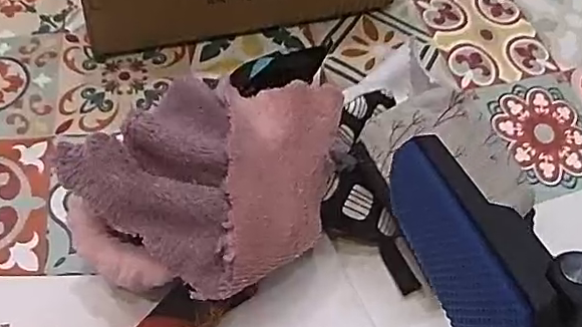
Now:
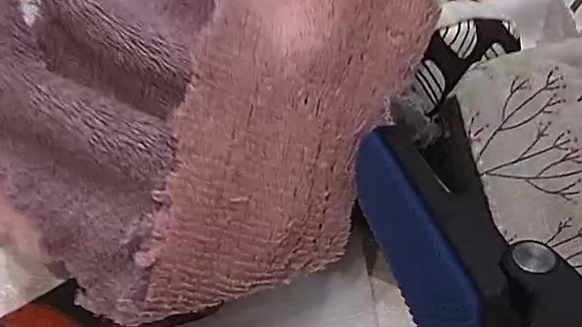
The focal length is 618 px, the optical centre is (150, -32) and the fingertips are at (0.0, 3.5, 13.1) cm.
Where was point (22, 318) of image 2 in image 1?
[146, 326]
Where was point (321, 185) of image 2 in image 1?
[302, 201]
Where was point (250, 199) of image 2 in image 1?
[269, 216]
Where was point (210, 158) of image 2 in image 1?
[246, 200]
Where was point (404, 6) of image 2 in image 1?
[324, 100]
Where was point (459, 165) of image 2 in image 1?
[371, 176]
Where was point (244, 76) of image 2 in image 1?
[253, 155]
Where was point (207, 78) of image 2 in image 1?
[236, 160]
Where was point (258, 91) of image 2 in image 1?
[261, 161]
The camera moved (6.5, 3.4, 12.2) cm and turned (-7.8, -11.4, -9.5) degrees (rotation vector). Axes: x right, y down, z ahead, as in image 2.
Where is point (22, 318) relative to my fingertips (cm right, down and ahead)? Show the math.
Match in image 1: (146, 326)
Lens distortion: significant, but it mostly cancels in the depth
With the camera's turn undone = (146, 326) rotated by (7.8, 11.4, 9.5) degrees = (217, 229)
Disparity in x = 217 - 22 = 195 px
Pixels from centre = 217 - 150 = 67 px
Depth = (focal length · move right - pixels from centre · move ahead) / disparity = (618 · 6.5 - 67 · 12.2) / 195 = (4017 - 817.4) / 195 = 3199.6 / 195 = 16.4 cm
Right of the camera ≈ -3.9 cm
Down from the camera ≈ 10.7 cm
Offset = (right, down, depth) - fingertips = (-3.9, 10.7, 16.4) - (0.0, 3.5, 13.1) = (-3.9, 7.2, 3.3) cm
Would the fingertips close on that exact spot? no
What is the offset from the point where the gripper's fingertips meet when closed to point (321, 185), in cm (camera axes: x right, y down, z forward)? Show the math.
Match in image 1: (302, 201)
Lens distortion: significant, but it mostly cancels in the depth
With the camera's turn undone = (302, 201) rotated by (7.8, 11.4, 9.5) degrees = (394, 153)
Disparity in x = 394 - 321 = 73 px
Pixels from centre = 394 - 150 = 244 px
Depth = (focal length · move right - pixels from centre · move ahead) / disparity = (618 · 6.5 - 244 · 12.2) / 73 = (4017 - 2976.8) / 73 = 1040.2 / 73 = 14.2 cm
Right of the camera ≈ 4.2 cm
Down from the camera ≈ 5.3 cm
Offset = (right, down, depth) - fingertips = (4.2, 5.3, 14.2) - (0.0, 3.5, 13.1) = (4.2, 1.8, 1.1) cm
Would the fingertips close on that exact spot? no
